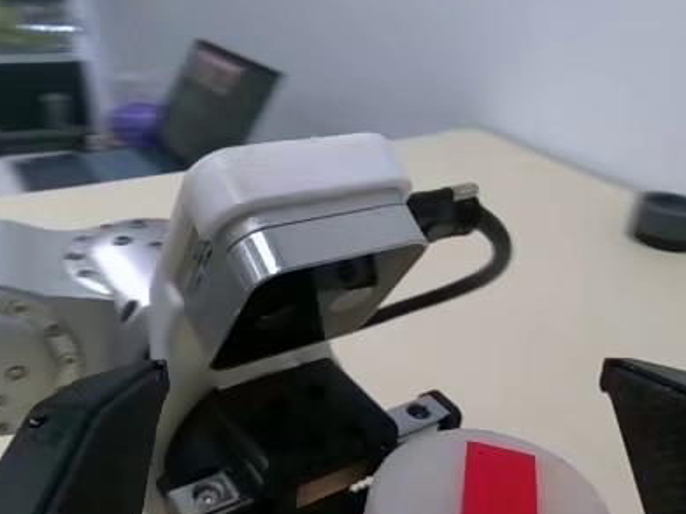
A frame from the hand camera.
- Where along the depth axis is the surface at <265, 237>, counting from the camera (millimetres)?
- 119 mm
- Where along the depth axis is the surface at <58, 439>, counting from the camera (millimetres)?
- 71 mm
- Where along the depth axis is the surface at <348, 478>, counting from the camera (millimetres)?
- 152 mm
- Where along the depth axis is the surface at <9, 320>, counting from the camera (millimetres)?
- 177 mm
